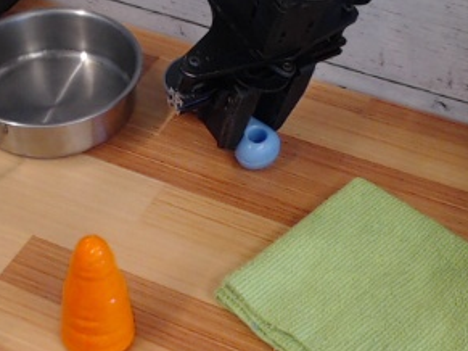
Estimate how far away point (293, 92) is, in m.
0.48
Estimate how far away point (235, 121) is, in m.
0.46
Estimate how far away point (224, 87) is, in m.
0.45
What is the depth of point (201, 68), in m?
0.43
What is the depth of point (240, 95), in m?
0.45
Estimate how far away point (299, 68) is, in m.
0.47
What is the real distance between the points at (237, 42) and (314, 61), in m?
0.05
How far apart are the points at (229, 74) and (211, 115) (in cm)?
4.4
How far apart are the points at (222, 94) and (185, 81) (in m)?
0.03
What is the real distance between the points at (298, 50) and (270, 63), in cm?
1.5
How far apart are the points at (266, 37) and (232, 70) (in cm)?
2.0
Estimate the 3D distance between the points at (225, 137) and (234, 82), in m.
0.04
